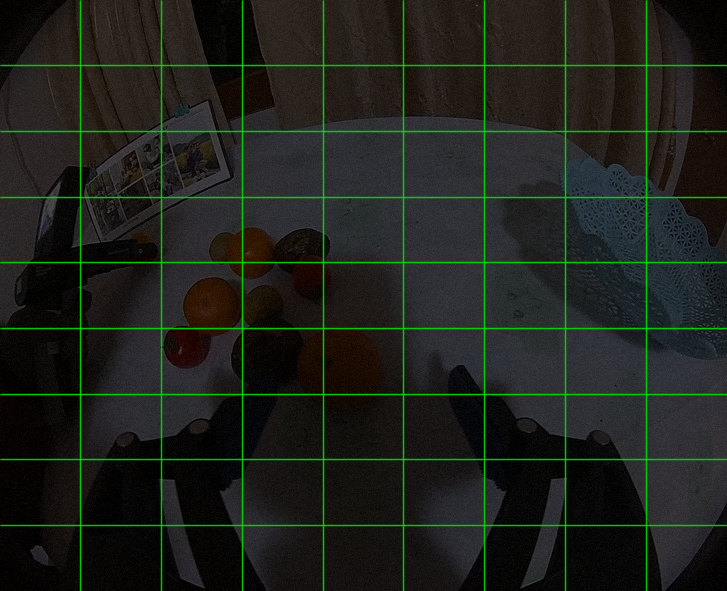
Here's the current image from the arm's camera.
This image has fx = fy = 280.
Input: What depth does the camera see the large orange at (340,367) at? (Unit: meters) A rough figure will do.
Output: Looks like 0.11m.
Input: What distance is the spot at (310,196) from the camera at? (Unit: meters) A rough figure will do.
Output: About 0.28m from the camera.
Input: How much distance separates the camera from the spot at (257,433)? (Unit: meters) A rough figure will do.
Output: Estimated at 0.08m.
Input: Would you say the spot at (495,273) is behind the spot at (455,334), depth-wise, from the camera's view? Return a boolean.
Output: true
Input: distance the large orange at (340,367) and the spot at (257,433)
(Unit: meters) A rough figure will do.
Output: Looks like 0.04m.
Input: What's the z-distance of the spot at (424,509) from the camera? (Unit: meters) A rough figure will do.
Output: Somewhere near 0.09m.
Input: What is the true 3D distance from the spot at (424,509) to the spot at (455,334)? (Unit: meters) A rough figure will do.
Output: Looks like 0.09m.
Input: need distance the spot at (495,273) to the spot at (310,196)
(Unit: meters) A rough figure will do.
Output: I'd say 0.20m.
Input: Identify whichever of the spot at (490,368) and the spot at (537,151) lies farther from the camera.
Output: The spot at (537,151) is deeper.
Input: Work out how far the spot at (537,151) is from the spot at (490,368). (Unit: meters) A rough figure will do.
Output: They're about 0.37m apart.
